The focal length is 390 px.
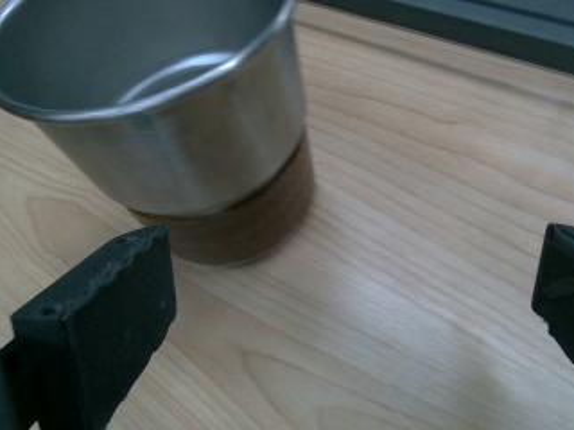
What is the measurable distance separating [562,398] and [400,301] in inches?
2.12

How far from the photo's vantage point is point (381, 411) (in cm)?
11.6

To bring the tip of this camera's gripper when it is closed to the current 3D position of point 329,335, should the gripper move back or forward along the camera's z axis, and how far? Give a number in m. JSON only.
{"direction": "forward", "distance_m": 0.020}

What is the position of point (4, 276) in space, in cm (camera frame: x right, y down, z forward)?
(-11.5, 2.5, 17.0)

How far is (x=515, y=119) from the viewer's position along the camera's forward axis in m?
0.164

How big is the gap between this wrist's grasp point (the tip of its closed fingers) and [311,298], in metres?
0.037

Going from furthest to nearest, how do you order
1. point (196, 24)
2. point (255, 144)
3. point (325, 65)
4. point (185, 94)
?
point (325, 65)
point (196, 24)
point (255, 144)
point (185, 94)

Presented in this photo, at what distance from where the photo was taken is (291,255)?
0.150m

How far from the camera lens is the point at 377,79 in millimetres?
192

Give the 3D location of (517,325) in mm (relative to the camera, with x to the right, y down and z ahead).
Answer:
(75, 36, 120)

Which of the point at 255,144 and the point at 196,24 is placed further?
the point at 196,24

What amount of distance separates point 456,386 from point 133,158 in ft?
0.364

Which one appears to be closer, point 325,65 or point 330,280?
point 330,280

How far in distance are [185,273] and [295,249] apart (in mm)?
43

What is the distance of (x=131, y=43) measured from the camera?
13.5 centimetres

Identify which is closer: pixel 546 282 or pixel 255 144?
pixel 546 282

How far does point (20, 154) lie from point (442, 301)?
0.699ft

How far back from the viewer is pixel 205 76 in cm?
8.0

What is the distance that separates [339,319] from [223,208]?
55mm

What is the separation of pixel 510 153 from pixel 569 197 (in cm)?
2.9

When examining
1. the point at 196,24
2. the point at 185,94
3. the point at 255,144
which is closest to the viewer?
the point at 185,94

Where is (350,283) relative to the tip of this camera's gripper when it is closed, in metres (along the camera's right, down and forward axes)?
(0.004, 0.018, 0.028)

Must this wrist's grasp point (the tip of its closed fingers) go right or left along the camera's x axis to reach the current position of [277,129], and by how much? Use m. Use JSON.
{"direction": "left", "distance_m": 0.021}

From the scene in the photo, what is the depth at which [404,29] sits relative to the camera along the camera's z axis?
0.209m

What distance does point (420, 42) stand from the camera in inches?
7.92

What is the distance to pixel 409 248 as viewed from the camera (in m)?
0.142

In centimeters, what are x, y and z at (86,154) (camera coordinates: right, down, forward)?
(-4.6, -1.4, 9.4)
